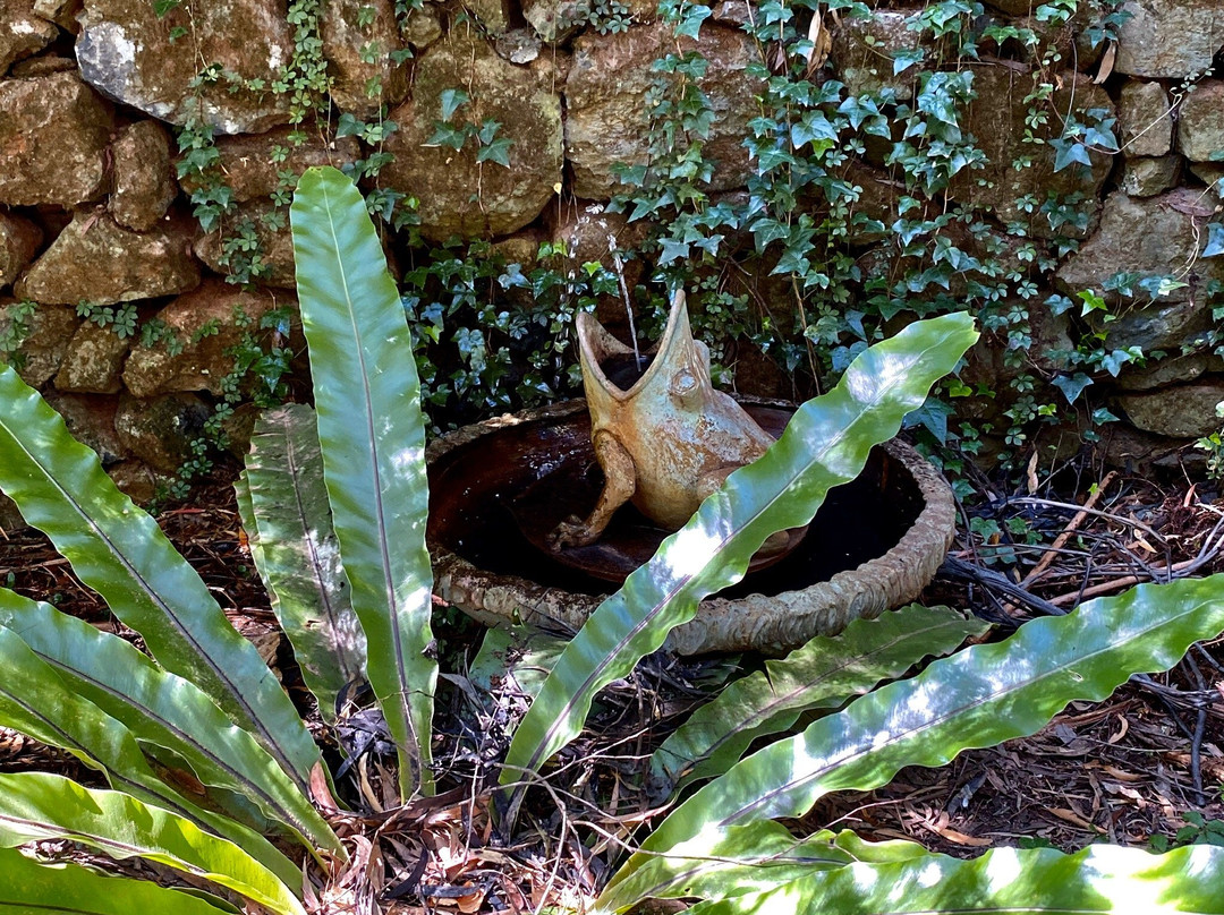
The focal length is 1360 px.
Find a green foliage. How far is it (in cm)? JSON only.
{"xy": [368, 447], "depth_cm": 156.8}
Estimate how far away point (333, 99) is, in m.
2.08
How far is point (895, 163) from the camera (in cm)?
219.5
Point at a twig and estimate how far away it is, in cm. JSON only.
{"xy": [1123, 582], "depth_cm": 206.7}
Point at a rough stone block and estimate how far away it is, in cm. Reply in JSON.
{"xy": [460, 170], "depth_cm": 215.1}
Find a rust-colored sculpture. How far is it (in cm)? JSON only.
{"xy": [657, 428], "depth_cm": 177.5}
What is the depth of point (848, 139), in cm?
220.0
